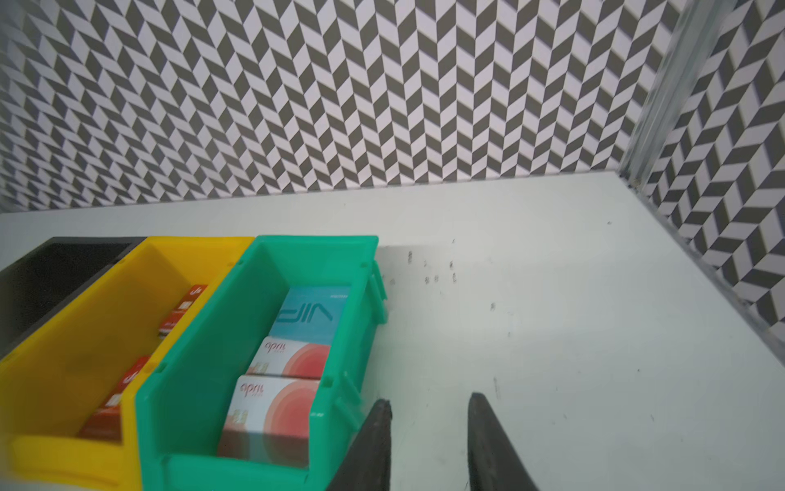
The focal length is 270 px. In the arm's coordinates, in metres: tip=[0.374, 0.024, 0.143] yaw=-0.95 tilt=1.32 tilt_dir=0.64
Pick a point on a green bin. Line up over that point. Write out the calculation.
Green bin: pixel (315, 242)
Going straight down, the gripper lands: below the image
Gap right in the image ≈ -0.088 m
Gap up in the image ≈ 0.152 m
Image right, in the arm's axes = (cos(yaw), sin(yaw)) = (cos(-0.95), sin(-0.95)) = (0.582, -0.813)
Image up, in the arm's axes = (-sin(yaw), cos(yaw)) = (0.813, 0.582)
Move = gap right × image right + gap up × image up = -0.088 × (0.582, -0.813) + 0.152 × (0.813, 0.582) = (0.072, 0.160) m
Target = tip + move = (0.374, 0.024) + (0.072, 0.160) = (0.446, 0.184) m
Length of the move = √(0.072² + 0.160²) = 0.175 m
Lined up already (within 0.02 m)? 0.175 ≥ 0.02, so no
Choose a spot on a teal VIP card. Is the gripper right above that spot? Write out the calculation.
Teal VIP card: pixel (310, 314)
Going straight down, the gripper lands: below the image
Gap right in the image ≈ -0.102 m
Gap up in the image ≈ 0.122 m
Image right, in the arm's axes = (cos(yaw), sin(yaw)) = (cos(-0.95), sin(-0.95)) = (0.582, -0.813)
Image up, in the arm's axes = (-sin(yaw), cos(yaw)) = (0.813, 0.582)
Move = gap right × image right + gap up × image up = -0.102 × (0.582, -0.813) + 0.122 × (0.813, 0.582) = (0.040, 0.154) m
Target = tip + move = (0.374, 0.024) + (0.040, 0.154) = (0.414, 0.178) m
Length of the move = √(0.040² + 0.154²) = 0.159 m
Lined up (within 0.02 m)? 0.159 ≥ 0.02, so no
